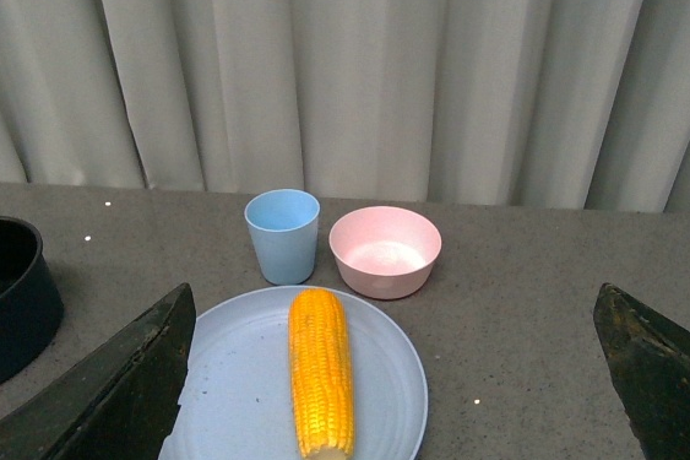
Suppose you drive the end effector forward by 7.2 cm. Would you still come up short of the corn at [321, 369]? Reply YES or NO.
YES.

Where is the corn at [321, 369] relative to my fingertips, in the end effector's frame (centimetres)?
Left: 3 cm, down: 24 cm, forward: 18 cm.

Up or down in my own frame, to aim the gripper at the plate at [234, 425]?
Down.

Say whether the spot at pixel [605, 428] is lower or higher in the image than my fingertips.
Lower.

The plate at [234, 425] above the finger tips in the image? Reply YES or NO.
NO.

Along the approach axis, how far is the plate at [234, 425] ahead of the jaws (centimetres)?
16 cm.

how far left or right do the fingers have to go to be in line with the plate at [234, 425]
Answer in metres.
Left: 0.10 m.

